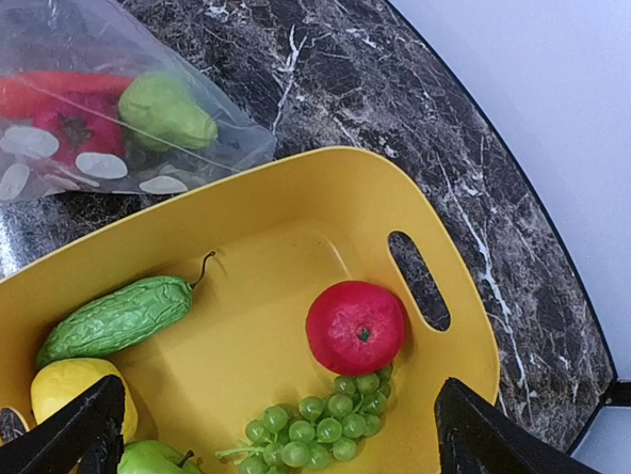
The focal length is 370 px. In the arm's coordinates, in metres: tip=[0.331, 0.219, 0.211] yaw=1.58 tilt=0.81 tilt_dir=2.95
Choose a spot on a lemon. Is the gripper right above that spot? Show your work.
Lemon: pixel (68, 386)
Where the gripper would land: (231, 365)
Error right in the image: about -0.108 m
Error up in the image: about -0.019 m
Image right, in the arm's axes = (cos(yaw), sin(yaw)) = (cos(1.58), sin(1.58)) = (-0.009, 1.000)
Image up, in the arm's axes = (-sin(yaw), cos(yaw)) = (-1.000, -0.009)
Move = error right * image right + error up * image up = -0.108 * (-0.009, 1.000) + (-0.019) * (-1.000, -0.009) = (0.020, -0.108) m
Target = tip + move = (0.331, 0.219) + (0.020, -0.108) = (0.351, 0.111) m
Length of the move = sqrt(0.020^2 + (-0.108)^2) = 0.110 m
Lined up (within 0.02 m)? 0.110 >= 0.02, so no
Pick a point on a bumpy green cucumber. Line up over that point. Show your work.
Bumpy green cucumber: pixel (115, 317)
Where the gripper would land: (231, 365)
Error right in the image: about -0.085 m
Error up in the image: about 0.030 m
Image right, in the arm's axes = (cos(yaw), sin(yaw)) = (cos(1.58), sin(1.58)) = (-0.009, 1.000)
Image up, in the arm's axes = (-sin(yaw), cos(yaw)) = (-1.000, -0.009)
Move = error right * image right + error up * image up = -0.085 * (-0.009, 1.000) + 0.030 * (-1.000, -0.009) = (-0.029, -0.085) m
Target = tip + move = (0.331, 0.219) + (-0.029, -0.085) = (0.302, 0.134) m
Length of the move = sqrt((-0.029)^2 + (-0.085)^2) = 0.090 m
Lined up already (within 0.02 m)? 0.090 >= 0.02, so no
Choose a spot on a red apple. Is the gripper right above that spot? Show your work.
Red apple: pixel (355, 328)
Where the gripper would land: (231, 365)
Error right in the image: about 0.078 m
Error up in the image: about 0.026 m
Image right, in the arm's axes = (cos(yaw), sin(yaw)) = (cos(1.58), sin(1.58)) = (-0.009, 1.000)
Image up, in the arm's axes = (-sin(yaw), cos(yaw)) = (-1.000, -0.009)
Move = error right * image right + error up * image up = 0.078 * (-0.009, 1.000) + 0.026 * (-1.000, -0.009) = (-0.027, 0.078) m
Target = tip + move = (0.331, 0.219) + (-0.027, 0.078) = (0.304, 0.297) m
Length of the move = sqrt((-0.027)^2 + 0.078^2) = 0.083 m
Lined up (within 0.02 m)? 0.083 >= 0.02, so no
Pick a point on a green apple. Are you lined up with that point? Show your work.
Green apple: pixel (151, 459)
Where the gripper would land: (231, 365)
Error right in the image: about -0.056 m
Error up in the image: about -0.065 m
Image right, in the arm's axes = (cos(yaw), sin(yaw)) = (cos(1.58), sin(1.58)) = (-0.009, 1.000)
Image up, in the arm's axes = (-sin(yaw), cos(yaw)) = (-1.000, -0.009)
Move = error right * image right + error up * image up = -0.056 * (-0.009, 1.000) + (-0.065) * (-1.000, -0.009) = (0.066, -0.055) m
Target = tip + move = (0.331, 0.219) + (0.066, -0.055) = (0.397, 0.164) m
Length of the move = sqrt(0.066^2 + (-0.055)^2) = 0.086 m
Lined up (within 0.02 m)? 0.086 >= 0.02, so no
